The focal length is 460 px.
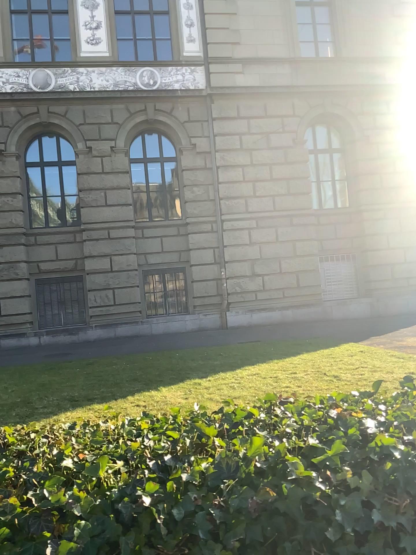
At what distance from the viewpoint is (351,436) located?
5.05ft

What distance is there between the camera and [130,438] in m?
1.58

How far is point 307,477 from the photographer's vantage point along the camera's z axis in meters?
1.33

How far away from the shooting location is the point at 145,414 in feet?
6.02

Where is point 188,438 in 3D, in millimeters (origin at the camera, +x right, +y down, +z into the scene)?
(-63, 568, 1571)

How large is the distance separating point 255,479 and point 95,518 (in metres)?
0.44

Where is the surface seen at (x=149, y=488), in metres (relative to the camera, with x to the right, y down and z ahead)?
(-0.16, 0.59, 1.26)

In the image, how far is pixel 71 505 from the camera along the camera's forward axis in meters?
1.25

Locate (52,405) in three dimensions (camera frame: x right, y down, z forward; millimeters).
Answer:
(-1600, 1382, 4754)

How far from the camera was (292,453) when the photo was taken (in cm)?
144

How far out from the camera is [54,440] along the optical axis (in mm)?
1641

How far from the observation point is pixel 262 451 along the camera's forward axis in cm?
143

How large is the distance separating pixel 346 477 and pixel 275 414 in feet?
1.54

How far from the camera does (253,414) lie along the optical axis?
1.79 metres
